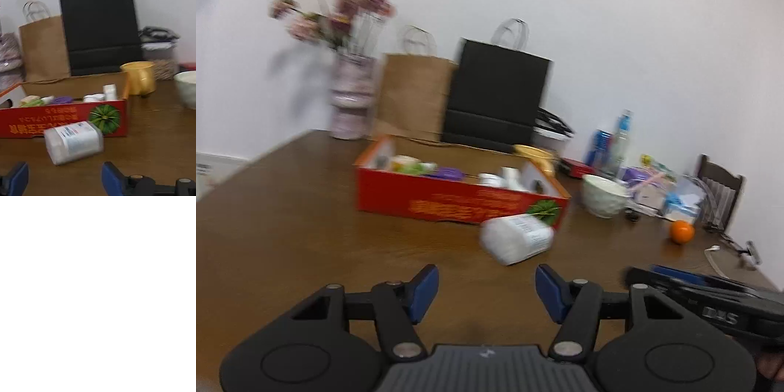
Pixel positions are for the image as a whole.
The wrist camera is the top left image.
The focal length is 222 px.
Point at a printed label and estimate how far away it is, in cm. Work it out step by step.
Location: (73, 142)
Endpoints: (63, 142), (97, 134)
Apparent span = √((97 − 63)² + (142 − 134)²) = 35 px
Real span ≈ 5.5 cm
Depth = focal length × real span ÷ apparent span = 222 × 5.5 ÷ 35 = 34.9 cm
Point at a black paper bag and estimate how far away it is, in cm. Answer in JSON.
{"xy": [100, 30], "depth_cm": 68.3}
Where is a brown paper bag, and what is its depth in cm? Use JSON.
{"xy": [44, 48], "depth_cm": 81.6}
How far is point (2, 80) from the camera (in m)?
0.882
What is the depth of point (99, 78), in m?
0.593
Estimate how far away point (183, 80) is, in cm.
46.5
